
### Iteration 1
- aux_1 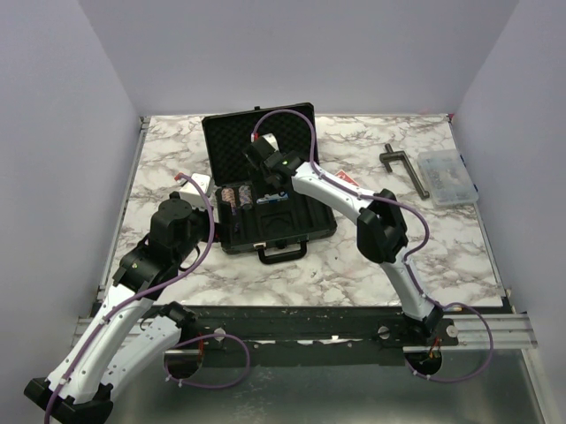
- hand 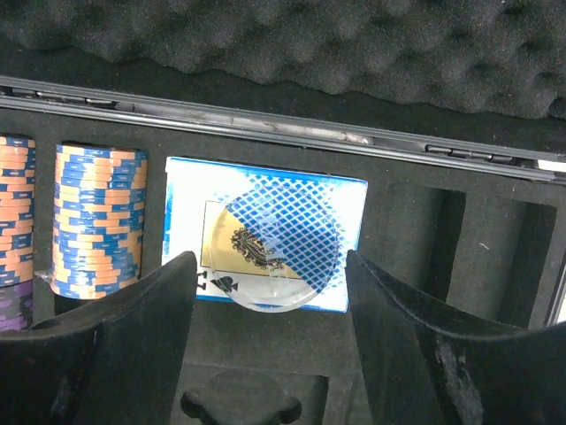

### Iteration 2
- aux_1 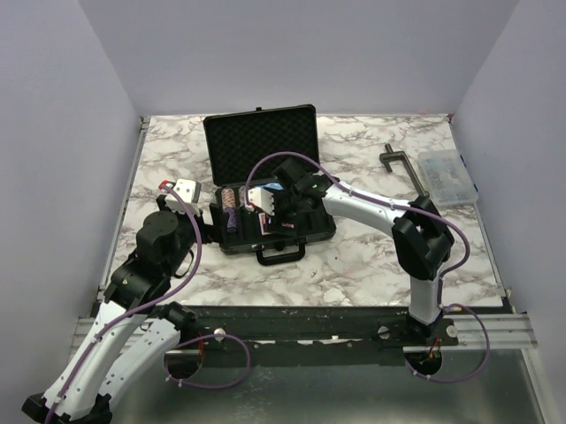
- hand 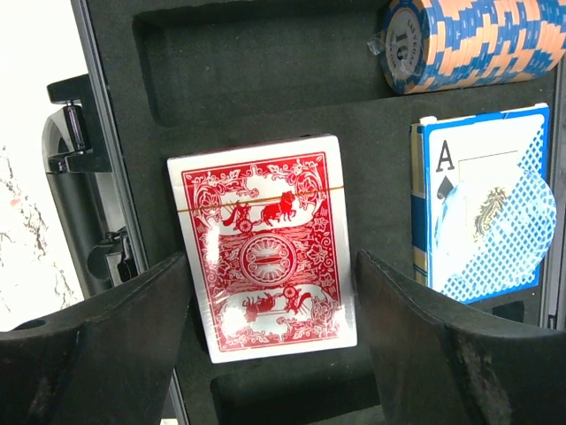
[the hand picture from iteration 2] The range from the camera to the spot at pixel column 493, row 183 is 0.15 meters.
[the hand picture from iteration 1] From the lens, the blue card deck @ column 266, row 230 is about 0.16 meters away.
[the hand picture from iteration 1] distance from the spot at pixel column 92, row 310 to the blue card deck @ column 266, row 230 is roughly 0.09 meters
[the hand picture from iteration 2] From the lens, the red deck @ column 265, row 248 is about 0.14 meters away.
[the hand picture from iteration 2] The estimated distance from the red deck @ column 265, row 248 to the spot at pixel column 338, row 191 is 0.04 meters.
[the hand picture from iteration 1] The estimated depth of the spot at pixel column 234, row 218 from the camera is 0.16 meters.
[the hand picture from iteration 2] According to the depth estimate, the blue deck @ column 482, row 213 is 0.16 meters from the camera.
